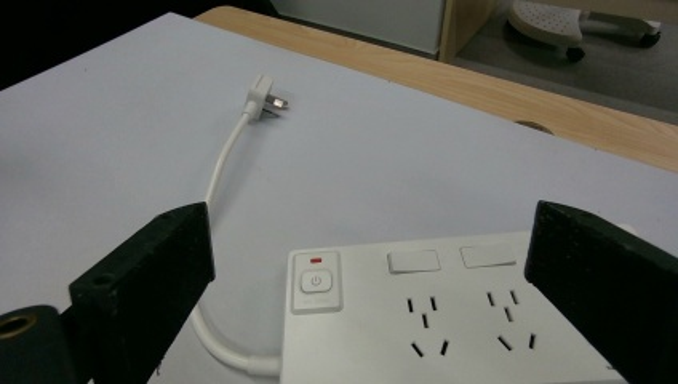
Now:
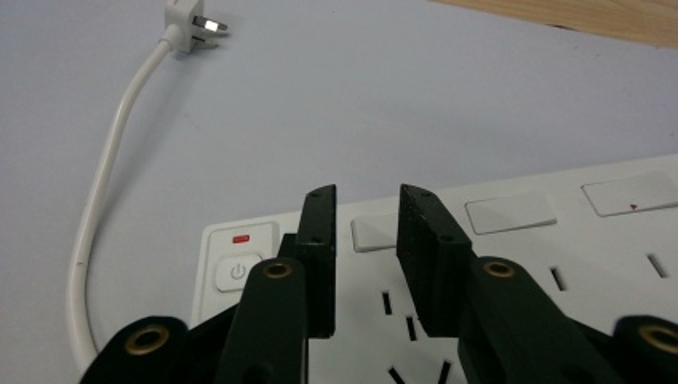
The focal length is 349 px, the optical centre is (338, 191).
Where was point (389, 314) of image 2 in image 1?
[411, 312]
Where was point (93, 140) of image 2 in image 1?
[189, 181]
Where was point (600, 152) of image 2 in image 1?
hidden
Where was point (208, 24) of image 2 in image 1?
[276, 102]
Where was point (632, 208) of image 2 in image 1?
hidden
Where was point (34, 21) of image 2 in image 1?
[131, 81]
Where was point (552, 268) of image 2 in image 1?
[511, 290]
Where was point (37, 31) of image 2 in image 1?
[134, 89]
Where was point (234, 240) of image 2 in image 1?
[311, 261]
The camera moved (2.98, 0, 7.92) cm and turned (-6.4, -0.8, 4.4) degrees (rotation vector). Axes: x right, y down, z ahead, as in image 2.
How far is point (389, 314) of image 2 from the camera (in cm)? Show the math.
Match in image 1: (411, 312)
Lens distortion: small
Corrected for the turn = (411, 312) rotated by (6.4, 0.8, -4.4) degrees = (421, 264)
Parallax in y = 264 - 314 = -50 px
Pixels from centre = 264 - 191 = 73 px
Depth = (focal length * move down - pixels from centre * move ahead) / parallax = (349 * 0 - 73 * 7.92) / (-50) = (0 - 578.16) / (-50) = -578.16 / (-50) = 11.6 cm
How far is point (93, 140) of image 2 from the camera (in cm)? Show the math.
Match in image 1: (189, 181)
Lens distortion: small
Corrected for the turn = (189, 181) rotated by (6.4, 0.8, -4.4) degrees = (192, 153)
Parallax in x = 192 - 93 = 99 px
Pixels from centre = 192 - 338 = -146 px
Depth = (focal length * move right - pixels from centre * move ahead) / parallax = (349 * 2.98 - (-146) * 7.92) / 99 = (1040.02 - (-1156.32)) / 99 = 2196.34 / 99 = 22.2 cm
